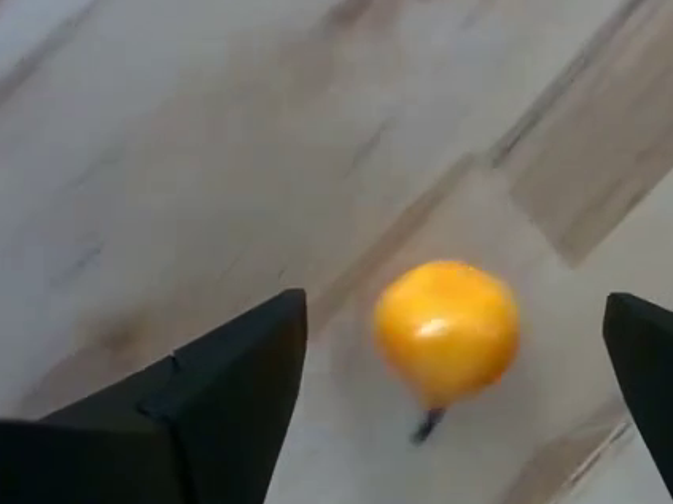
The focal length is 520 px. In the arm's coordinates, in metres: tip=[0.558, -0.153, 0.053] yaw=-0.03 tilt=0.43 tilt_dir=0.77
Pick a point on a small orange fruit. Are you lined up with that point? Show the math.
Small orange fruit: at (444, 329)
Where the gripper would land: (456, 319)
Gap right in the image ~ -0.006 m
Gap up in the image ~ 0.000 m
Image right, in the arm's axes = (cos(yaw), sin(yaw)) = (cos(-0.03), sin(-0.03)) = (1.000, -0.030)
Image up, in the arm's axes = (-sin(yaw), cos(yaw)) = (0.030, 1.000)
Move = gap right * image right + gap up * image up = -0.006 * (1.000, -0.030) + 0.000 * (0.030, 1.000) = (-0.006, 0.000) m
New position = tip + move = (0.558, -0.153) + (-0.006, 0.000) = (0.552, -0.153) m
Distance to move = sqrt((-0.006)**2 + 0.000**2) = 0.006 m
Lined up (within 0.02 m)? 0.006 < 0.02, so yes
